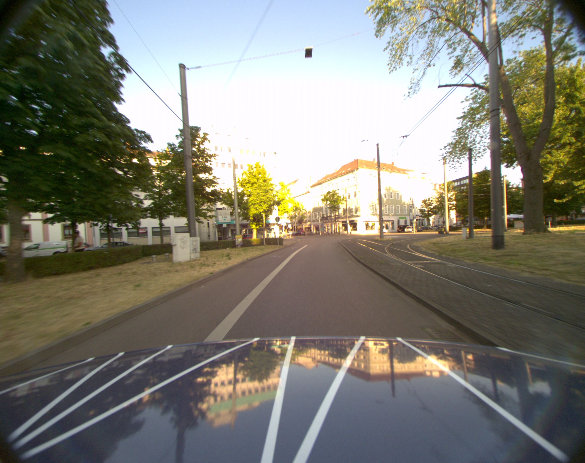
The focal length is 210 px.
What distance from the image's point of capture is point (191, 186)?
11.8m

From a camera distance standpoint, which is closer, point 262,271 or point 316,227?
point 262,271

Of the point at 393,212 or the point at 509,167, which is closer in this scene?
the point at 509,167

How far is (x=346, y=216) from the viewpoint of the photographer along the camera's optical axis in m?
58.6

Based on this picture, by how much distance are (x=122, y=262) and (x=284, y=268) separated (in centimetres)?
825

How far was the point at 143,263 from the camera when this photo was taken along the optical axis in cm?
1107

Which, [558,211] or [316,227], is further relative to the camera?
[316,227]

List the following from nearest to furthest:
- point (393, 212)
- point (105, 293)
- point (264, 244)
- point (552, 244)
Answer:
point (105, 293) < point (552, 244) < point (264, 244) < point (393, 212)

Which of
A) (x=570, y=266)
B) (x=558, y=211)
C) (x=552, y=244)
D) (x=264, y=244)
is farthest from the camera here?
(x=558, y=211)

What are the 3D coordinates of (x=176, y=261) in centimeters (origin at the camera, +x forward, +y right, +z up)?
(971, -554, -132)

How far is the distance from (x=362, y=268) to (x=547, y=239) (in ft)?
31.5

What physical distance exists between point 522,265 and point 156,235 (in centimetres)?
3994

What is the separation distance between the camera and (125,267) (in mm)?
9959

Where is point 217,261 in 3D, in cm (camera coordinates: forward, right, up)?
(1086, -403, -144)

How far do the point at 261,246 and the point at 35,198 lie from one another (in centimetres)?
1446

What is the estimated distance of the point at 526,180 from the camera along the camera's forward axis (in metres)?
11.3

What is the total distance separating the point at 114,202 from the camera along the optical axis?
754 centimetres

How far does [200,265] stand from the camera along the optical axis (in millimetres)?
9567

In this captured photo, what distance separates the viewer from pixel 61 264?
306 inches

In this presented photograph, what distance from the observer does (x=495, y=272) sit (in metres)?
6.71

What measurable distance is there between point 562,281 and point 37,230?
46087mm

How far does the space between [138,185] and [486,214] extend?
5260 centimetres

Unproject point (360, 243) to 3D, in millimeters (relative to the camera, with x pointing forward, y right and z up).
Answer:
(20853, 6835, -1021)
